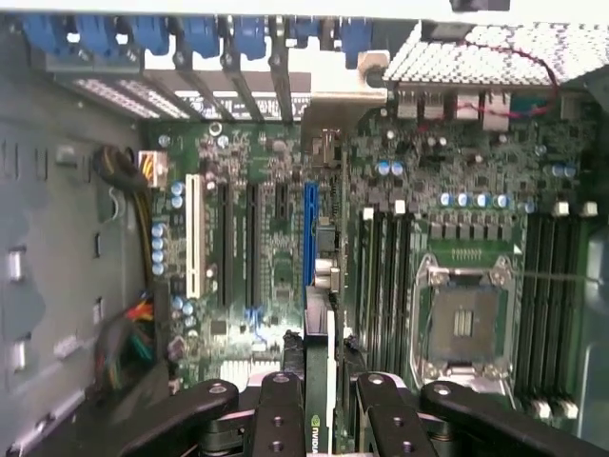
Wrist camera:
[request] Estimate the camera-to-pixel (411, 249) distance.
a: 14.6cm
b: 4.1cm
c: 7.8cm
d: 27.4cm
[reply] d: 27.4cm
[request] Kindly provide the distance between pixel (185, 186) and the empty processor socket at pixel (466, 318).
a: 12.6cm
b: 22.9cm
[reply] b: 22.9cm
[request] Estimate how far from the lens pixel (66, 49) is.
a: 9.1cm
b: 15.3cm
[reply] b: 15.3cm
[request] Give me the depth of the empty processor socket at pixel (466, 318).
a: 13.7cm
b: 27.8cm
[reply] b: 27.8cm
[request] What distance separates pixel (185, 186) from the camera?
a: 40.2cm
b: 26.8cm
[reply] b: 26.8cm
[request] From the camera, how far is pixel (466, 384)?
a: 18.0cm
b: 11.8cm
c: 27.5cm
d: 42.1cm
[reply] c: 27.5cm
